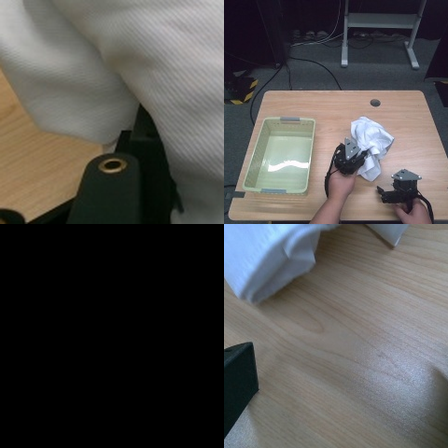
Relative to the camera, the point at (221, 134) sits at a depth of 67 millimetres.
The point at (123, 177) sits 70 millimetres from the camera.
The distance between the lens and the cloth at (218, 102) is 67 millimetres.
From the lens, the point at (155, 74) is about 72 millimetres away.
